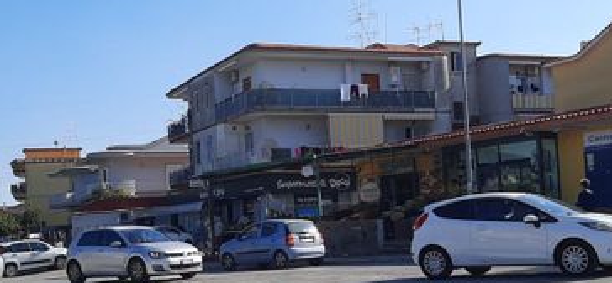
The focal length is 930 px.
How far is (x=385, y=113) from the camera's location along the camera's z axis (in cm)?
5531

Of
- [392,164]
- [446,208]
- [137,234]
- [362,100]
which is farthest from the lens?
[362,100]

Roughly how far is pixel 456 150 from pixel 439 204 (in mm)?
17646

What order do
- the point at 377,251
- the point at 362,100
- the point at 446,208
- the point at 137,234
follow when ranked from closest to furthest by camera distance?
the point at 446,208 < the point at 137,234 < the point at 377,251 < the point at 362,100

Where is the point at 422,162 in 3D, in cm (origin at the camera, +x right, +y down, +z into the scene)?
(460, 84, 3711)

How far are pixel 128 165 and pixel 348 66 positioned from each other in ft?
84.6

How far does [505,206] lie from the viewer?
16565mm

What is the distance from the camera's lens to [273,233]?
87.8ft

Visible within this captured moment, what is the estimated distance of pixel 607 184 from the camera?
28.4m

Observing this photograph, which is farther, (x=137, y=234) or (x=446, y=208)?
(x=137, y=234)

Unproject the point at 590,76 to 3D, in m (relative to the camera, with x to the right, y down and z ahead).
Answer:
(12.57, -2.84, 42.16)

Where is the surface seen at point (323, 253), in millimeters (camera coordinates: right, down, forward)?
(510, 3244, 26962)

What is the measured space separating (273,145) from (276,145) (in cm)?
23

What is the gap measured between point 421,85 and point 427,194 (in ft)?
78.8

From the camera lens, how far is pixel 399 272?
2027cm

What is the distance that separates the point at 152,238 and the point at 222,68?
34519mm

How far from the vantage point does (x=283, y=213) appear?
38286 millimetres

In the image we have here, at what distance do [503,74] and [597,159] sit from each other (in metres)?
29.5

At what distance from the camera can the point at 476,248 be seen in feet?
54.8

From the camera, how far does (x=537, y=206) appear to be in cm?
1625

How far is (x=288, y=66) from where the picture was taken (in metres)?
54.1

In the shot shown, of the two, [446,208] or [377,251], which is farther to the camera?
[377,251]

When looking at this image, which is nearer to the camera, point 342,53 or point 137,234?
point 137,234
